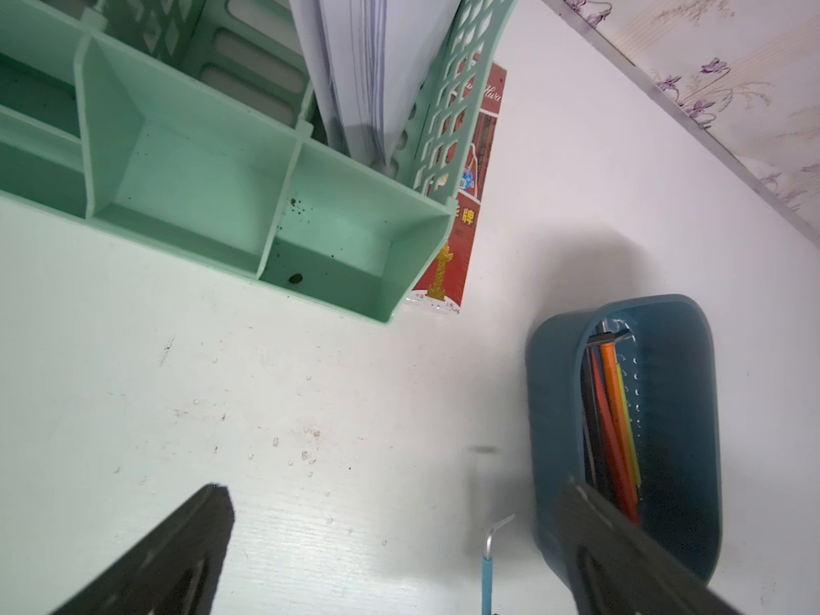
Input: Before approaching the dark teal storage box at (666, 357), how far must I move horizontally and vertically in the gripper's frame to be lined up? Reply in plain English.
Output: The sideways and vertical offset from the gripper's axis to the dark teal storage box at (666, 357) is 10.1in right and 4.0in down.
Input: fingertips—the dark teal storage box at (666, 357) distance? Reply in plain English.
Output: The distance from the fingertips to the dark teal storage box at (666, 357) is 13.6in.
